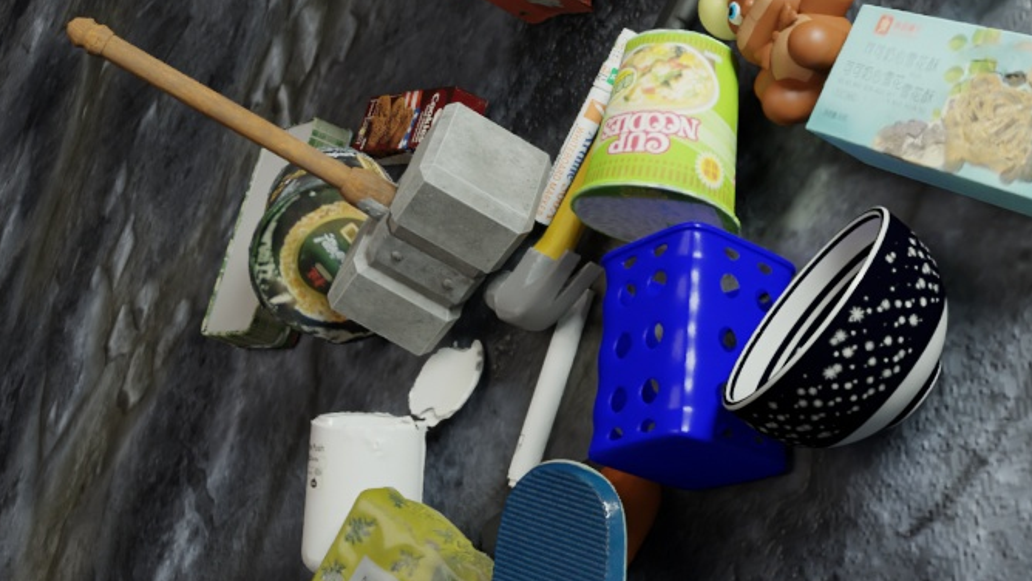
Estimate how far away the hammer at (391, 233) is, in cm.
94.7
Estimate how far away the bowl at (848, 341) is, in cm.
66.7
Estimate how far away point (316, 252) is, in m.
1.041
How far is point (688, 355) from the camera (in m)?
0.707
